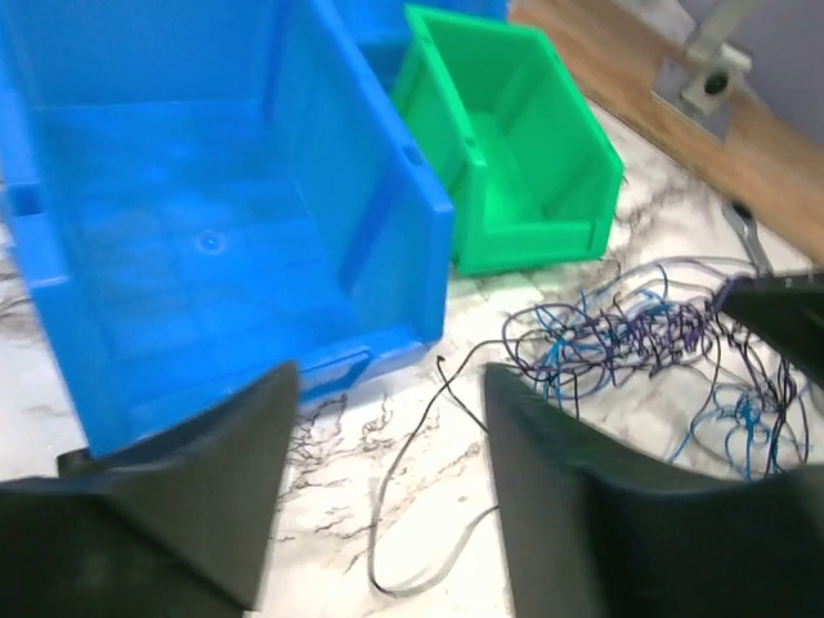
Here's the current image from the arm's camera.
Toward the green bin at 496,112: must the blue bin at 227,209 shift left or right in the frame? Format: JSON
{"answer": "right"}
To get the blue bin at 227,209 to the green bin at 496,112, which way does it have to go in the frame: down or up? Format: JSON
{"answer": "up"}
